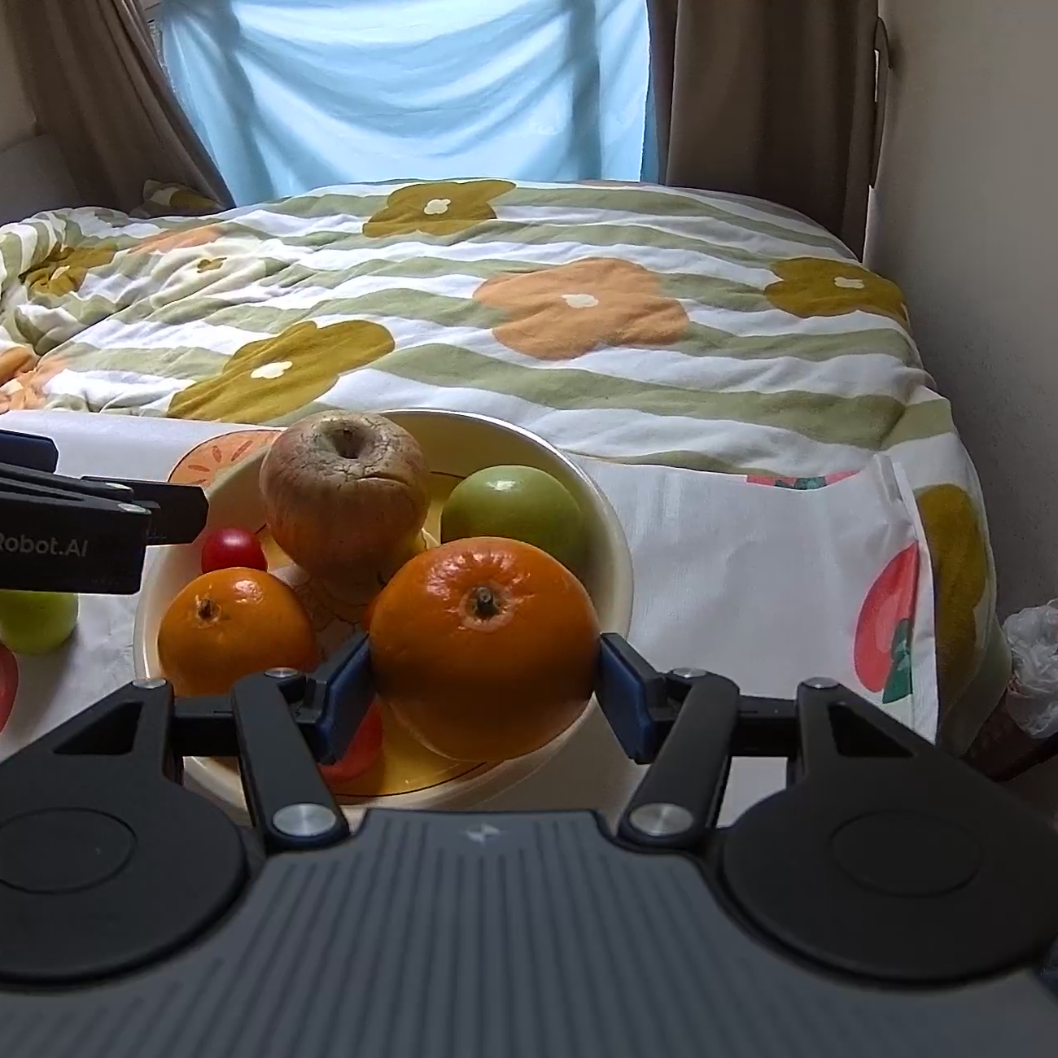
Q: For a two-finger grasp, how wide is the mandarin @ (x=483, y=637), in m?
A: 0.048 metres wide.
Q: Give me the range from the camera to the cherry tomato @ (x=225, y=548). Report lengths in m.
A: 0.251 metres.
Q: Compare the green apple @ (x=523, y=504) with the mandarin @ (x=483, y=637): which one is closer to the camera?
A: Going with the mandarin.
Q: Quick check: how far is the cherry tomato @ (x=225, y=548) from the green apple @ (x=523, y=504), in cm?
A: Somewhere around 13.3 centimetres.
